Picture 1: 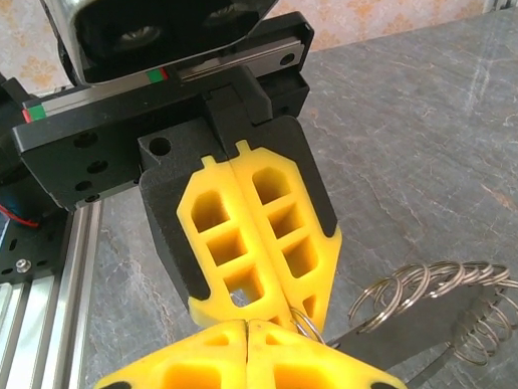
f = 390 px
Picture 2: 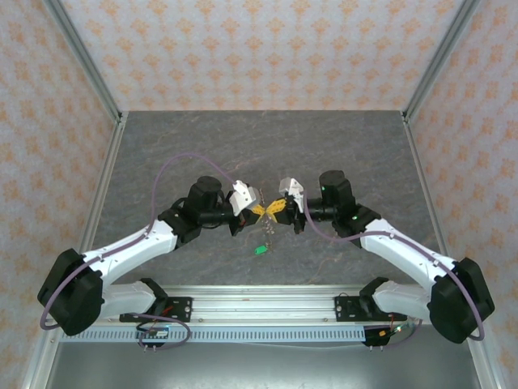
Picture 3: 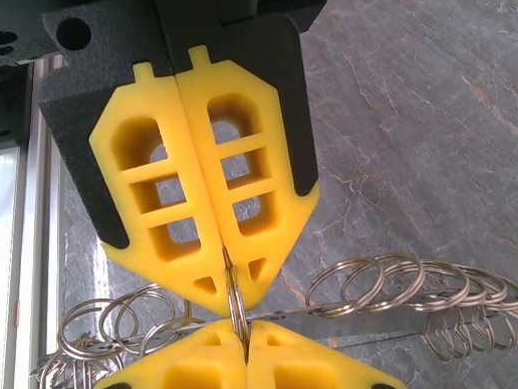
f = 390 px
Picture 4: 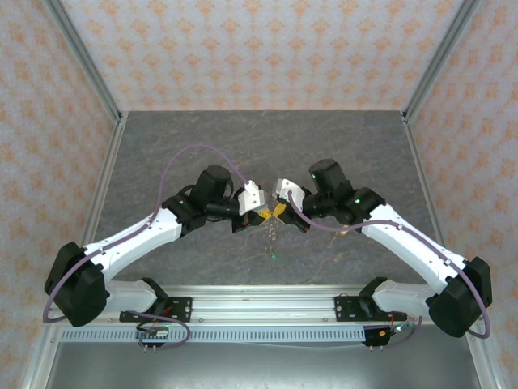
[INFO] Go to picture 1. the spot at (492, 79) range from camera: 20.4 inches
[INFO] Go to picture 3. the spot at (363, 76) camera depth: 15.3 inches
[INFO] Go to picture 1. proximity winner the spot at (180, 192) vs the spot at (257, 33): The spot at (180, 192)
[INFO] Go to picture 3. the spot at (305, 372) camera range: 2.8 inches
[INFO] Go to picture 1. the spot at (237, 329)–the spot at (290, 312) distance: 1.3 inches
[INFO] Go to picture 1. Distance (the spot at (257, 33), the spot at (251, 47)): 0.2 inches
